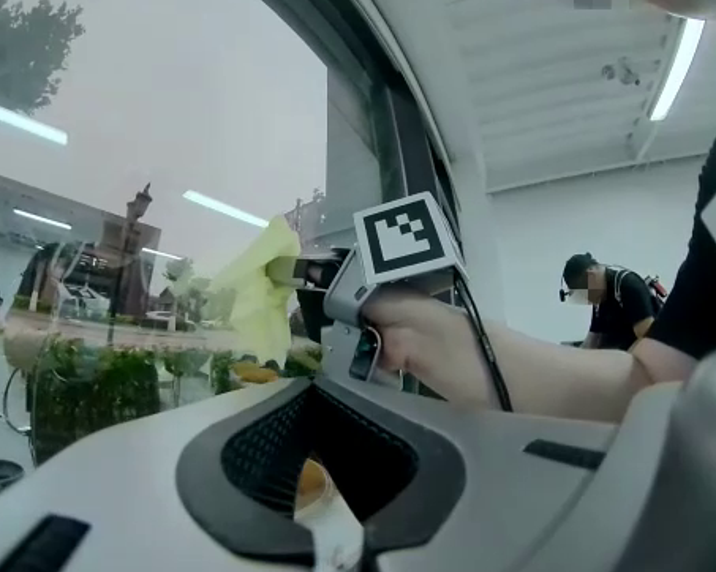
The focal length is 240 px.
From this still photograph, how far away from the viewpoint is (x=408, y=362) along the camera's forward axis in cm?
19.5

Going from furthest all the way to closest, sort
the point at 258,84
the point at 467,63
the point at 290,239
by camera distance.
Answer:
1. the point at 467,63
2. the point at 258,84
3. the point at 290,239

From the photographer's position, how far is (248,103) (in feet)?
1.54

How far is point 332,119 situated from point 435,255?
0.89m

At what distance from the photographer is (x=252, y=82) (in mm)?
471

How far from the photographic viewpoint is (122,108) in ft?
0.73

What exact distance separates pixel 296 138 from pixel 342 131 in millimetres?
308

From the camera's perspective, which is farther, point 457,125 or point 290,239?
point 457,125

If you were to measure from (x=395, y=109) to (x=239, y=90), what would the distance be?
34.39 inches

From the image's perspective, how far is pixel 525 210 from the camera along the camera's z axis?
7.765 feet

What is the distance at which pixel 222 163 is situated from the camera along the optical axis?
0.41 metres

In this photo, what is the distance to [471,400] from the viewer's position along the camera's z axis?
0.18m

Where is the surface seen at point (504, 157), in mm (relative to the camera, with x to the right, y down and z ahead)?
(1555, -1254, 2137)

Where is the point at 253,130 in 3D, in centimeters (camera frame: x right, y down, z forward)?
(-24.9, -39.4, 48.6)

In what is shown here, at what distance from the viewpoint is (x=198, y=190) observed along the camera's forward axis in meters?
0.37

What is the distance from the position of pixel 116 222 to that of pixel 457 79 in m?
1.80

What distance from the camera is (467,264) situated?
65.92 inches

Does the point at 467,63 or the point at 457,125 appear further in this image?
the point at 457,125

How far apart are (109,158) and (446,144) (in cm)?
199.8

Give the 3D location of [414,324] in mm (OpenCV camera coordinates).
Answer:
(44, 30, 189)

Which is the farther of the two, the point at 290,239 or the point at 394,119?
the point at 394,119

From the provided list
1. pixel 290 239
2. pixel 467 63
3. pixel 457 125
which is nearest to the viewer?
pixel 290 239

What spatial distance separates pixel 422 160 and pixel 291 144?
59.2cm
